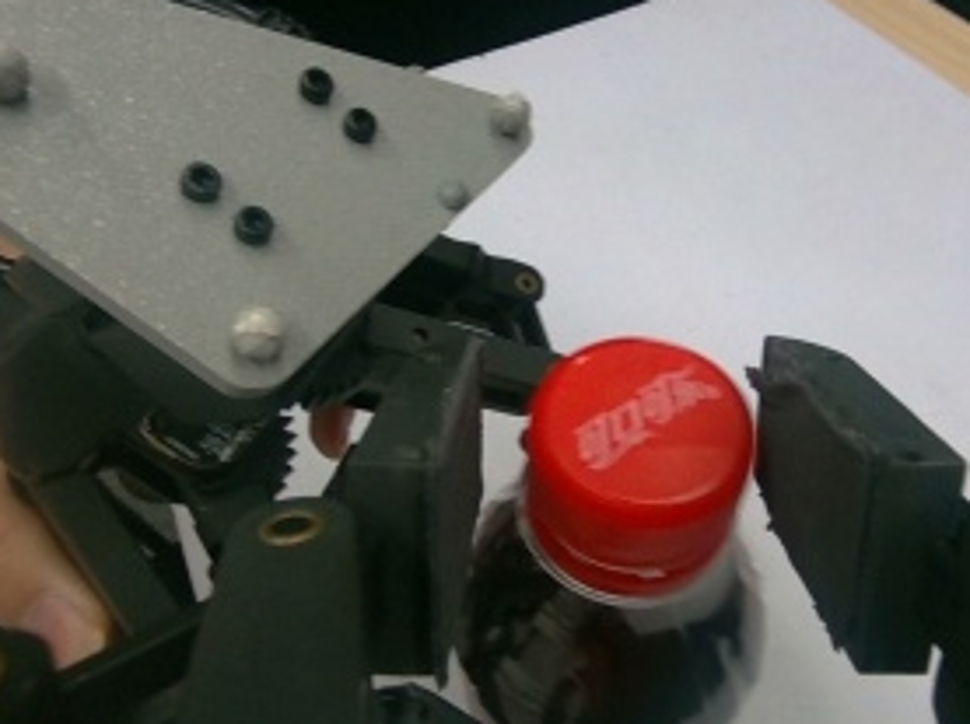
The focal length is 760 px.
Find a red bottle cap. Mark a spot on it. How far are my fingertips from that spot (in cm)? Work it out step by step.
Where the fingertips would meet: pixel (615, 396), depth ≈ 11.2 cm
Red bottle cap: pixel (642, 421), depth ≈ 8.7 cm
Ahead = object depth − fingertip depth = 8.7 − 11.2 = -2.5 cm
Right of the fingertips ≈ 0.1 cm
Down from the fingertips ≈ 0.1 cm
Total distance = √(ahead² + right² + down²) = √((-2.5)² + 0.1² + 0.1²) = 2.5 cm
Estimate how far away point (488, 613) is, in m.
0.125
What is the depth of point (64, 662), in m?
0.097
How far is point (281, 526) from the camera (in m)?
0.083
